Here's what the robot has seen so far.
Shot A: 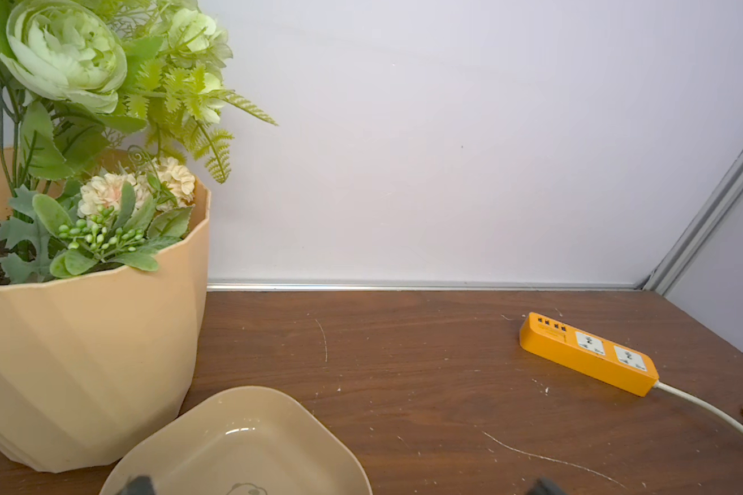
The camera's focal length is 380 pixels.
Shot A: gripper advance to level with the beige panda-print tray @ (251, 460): 12.9 centimeters
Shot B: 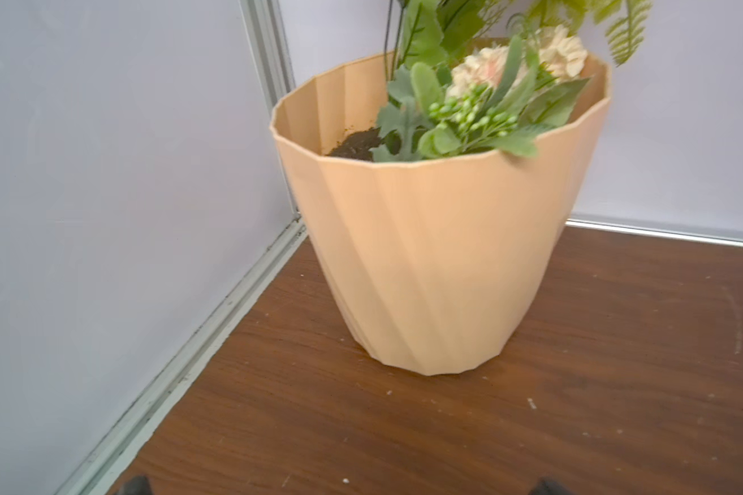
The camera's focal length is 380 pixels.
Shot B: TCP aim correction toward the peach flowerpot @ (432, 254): 5.0 centimeters right / 0.5 centimeters up
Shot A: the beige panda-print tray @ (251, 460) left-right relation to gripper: left
